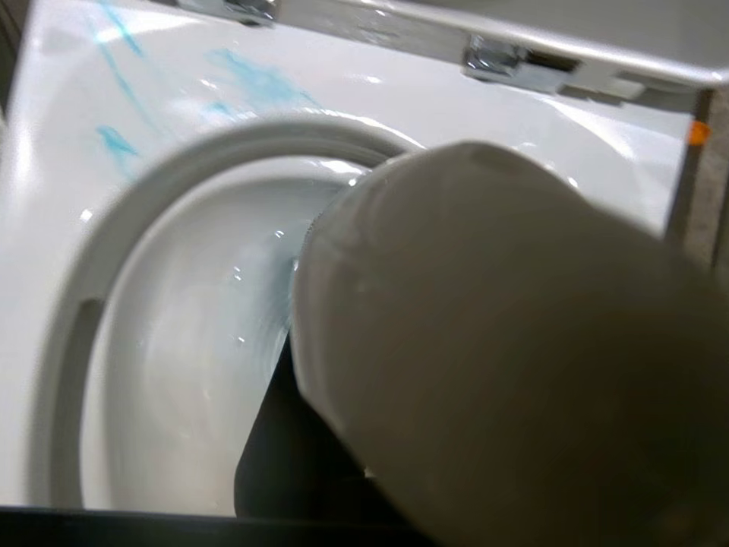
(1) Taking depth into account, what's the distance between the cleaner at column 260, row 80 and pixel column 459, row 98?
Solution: 0.118 m
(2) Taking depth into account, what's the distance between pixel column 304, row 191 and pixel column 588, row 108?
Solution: 0.199 m
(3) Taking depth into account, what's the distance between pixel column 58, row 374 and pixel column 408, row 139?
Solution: 0.258 m
